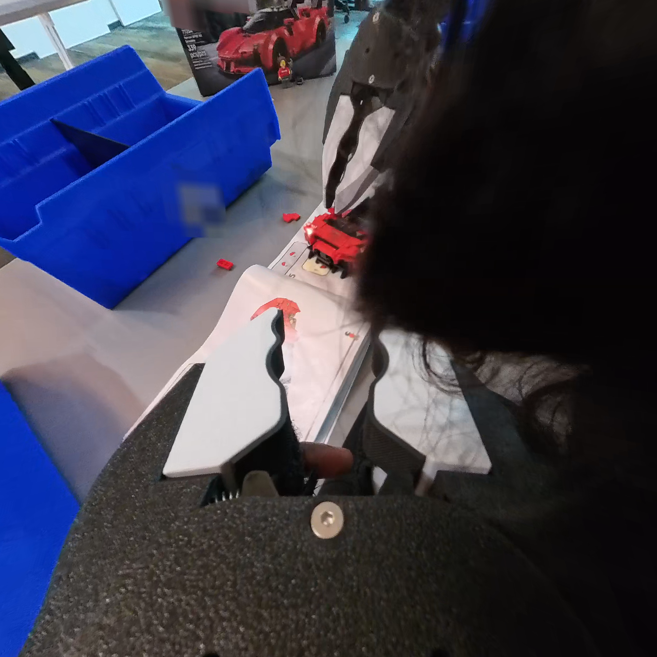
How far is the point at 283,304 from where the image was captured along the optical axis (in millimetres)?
230

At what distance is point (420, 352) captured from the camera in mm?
96

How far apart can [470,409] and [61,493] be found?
0.243 meters

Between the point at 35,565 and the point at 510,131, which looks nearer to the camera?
the point at 510,131

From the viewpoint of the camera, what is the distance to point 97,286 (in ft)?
0.804

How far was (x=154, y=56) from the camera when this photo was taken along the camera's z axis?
9.186 ft

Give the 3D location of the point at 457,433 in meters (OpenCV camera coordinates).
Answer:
(0.032, 0.026, 0.069)

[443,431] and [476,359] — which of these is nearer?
[443,431]

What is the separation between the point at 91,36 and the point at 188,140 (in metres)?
5.057

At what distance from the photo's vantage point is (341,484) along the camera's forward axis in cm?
16.5

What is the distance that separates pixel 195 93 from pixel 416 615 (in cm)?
75.7

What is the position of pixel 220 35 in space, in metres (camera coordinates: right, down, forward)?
(-0.180, -0.491, 0.462)

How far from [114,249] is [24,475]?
17.6cm

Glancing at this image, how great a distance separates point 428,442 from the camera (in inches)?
2.64

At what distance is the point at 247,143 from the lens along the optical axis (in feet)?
1.034

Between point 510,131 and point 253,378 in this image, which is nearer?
point 510,131

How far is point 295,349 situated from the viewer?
0.215m
